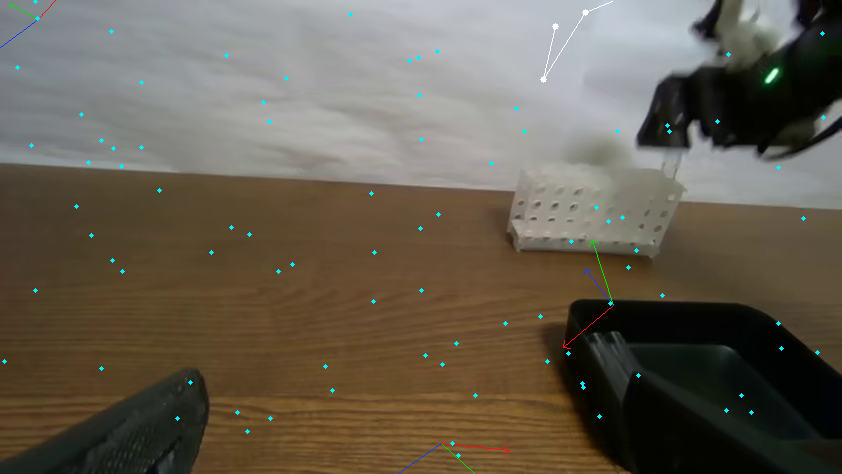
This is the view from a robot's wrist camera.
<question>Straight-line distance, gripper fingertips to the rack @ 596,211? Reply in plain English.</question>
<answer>About 44.8cm.</answer>
